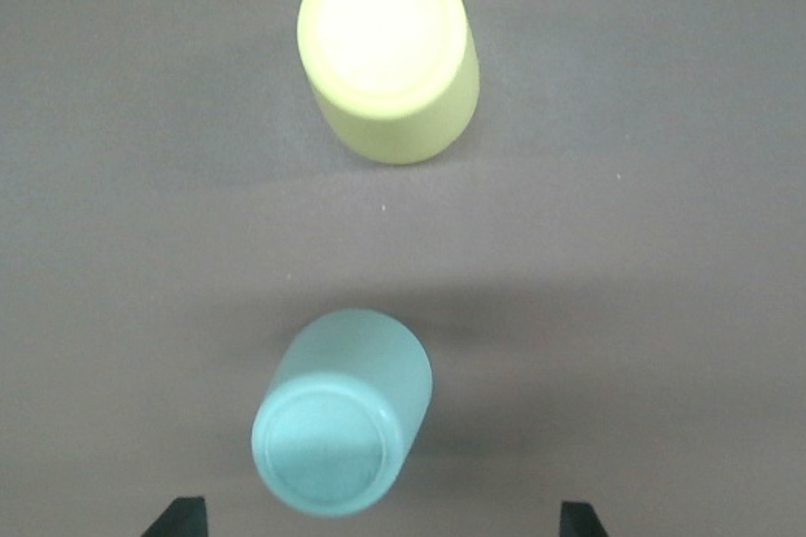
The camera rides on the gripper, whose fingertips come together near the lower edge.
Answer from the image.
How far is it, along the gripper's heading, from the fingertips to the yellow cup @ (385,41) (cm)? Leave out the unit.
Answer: 5.0
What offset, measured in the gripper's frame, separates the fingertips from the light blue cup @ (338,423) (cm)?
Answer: left 2.1, up 1.0 and forward 5.0
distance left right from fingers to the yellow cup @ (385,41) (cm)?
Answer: left 0.3
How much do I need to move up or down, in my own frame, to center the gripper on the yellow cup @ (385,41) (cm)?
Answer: up 14.0
